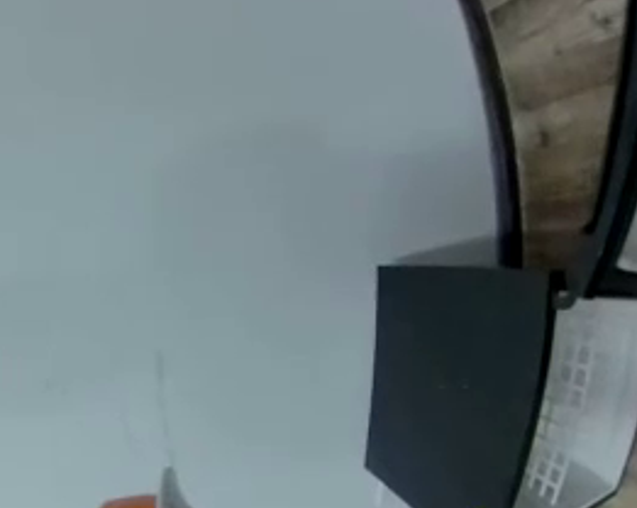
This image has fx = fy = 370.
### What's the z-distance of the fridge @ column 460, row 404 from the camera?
Estimated at 20.8 inches.

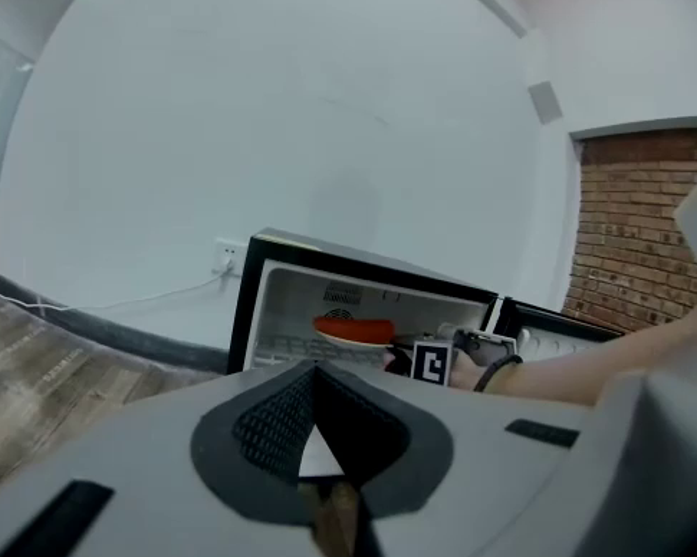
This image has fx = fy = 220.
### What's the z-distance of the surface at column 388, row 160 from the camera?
Estimated at 23.6 inches.

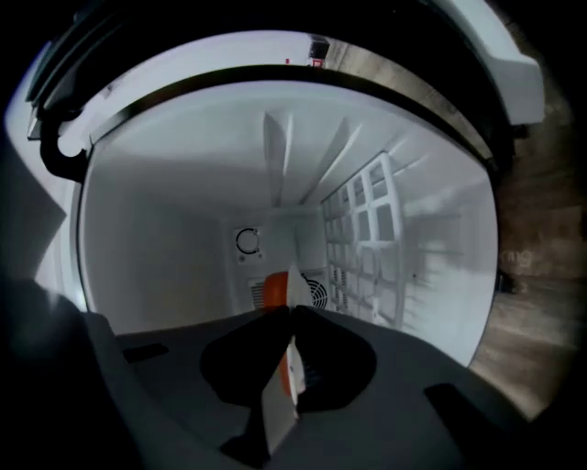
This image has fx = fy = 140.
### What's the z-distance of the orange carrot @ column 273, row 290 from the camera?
Estimated at 4.9 inches.

